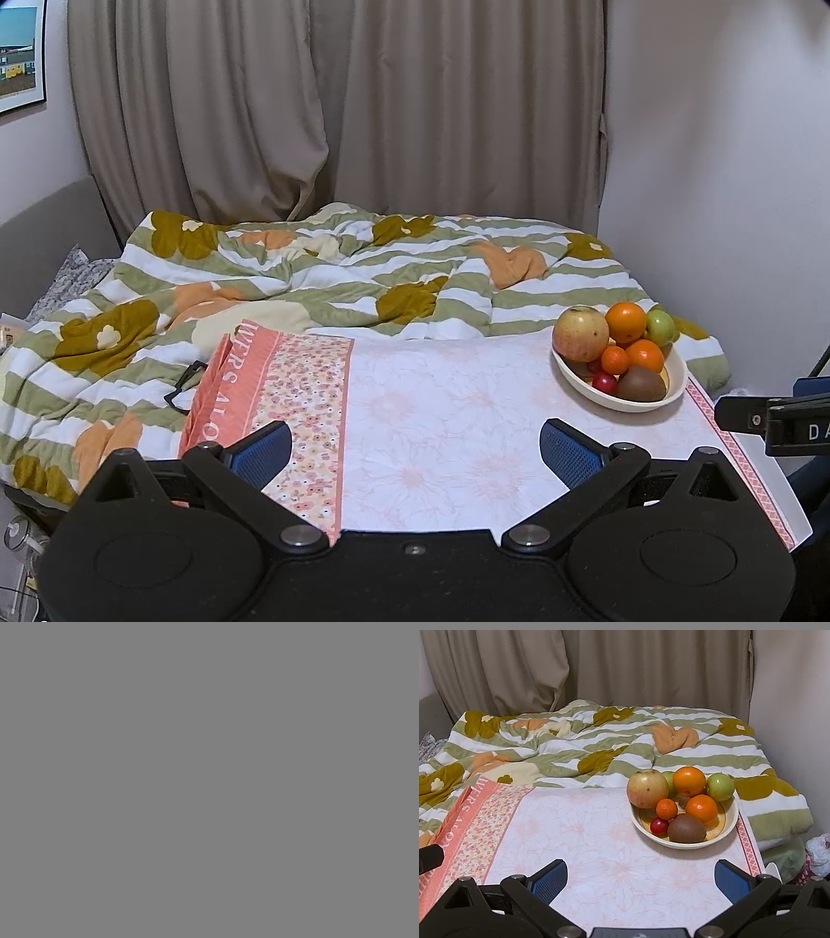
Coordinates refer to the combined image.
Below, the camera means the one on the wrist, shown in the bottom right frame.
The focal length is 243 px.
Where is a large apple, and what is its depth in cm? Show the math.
Pixel: (647, 788)
Endpoints: (627, 791), (668, 787)
Apparent size = sqrt((668 - 627)^2 + (791 - 787)^2) = 41 px
Physical size: about 7.0 cm
Depth = focal length * physical size / apparent size = 243 * 7.0 / 41 = 41.5 cm
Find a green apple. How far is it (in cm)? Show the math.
Pixel: (719, 786)
Endpoints: (720, 772), (720, 802)
Apparent size = 802 - 772 = 30 px
Physical size: about 5.2 cm
Depth = focal length * physical size / apparent size = 243 * 5.2 / 30 = 42.1 cm
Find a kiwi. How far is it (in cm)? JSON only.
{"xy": [686, 828], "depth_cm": 37.2}
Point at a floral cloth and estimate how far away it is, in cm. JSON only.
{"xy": [603, 846], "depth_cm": 40.7}
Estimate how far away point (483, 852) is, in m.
0.398
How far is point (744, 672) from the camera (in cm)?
117.7
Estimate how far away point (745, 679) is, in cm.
119.6
